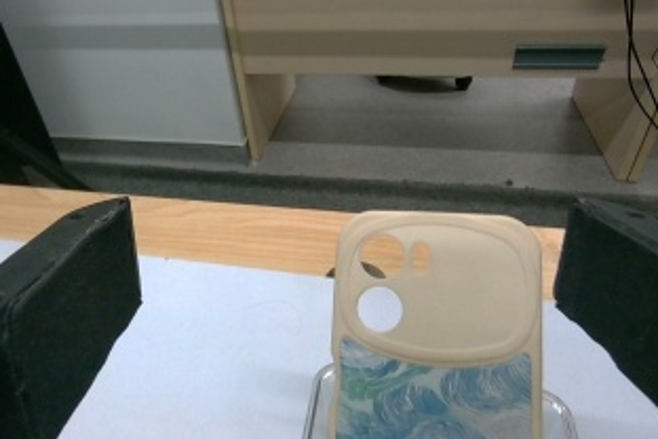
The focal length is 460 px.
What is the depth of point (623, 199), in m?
1.31
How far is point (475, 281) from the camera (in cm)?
18.2
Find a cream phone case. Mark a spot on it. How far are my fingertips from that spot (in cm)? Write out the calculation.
Where the fingertips would meet: at (343, 211), depth ≈ 11.2 cm
Cream phone case: at (435, 334), depth ≈ 18.1 cm
Forward = object depth − fingertip depth = 18.1 − 11.2 = 6.9 cm
Right of the fingertips ≈ 4.2 cm
Down from the fingertips ≈ 5.3 cm
Distance = √(forward² + right² + down²) = √(6.9² + 4.2² + 5.3²) = 9.7 cm
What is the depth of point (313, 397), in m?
0.26
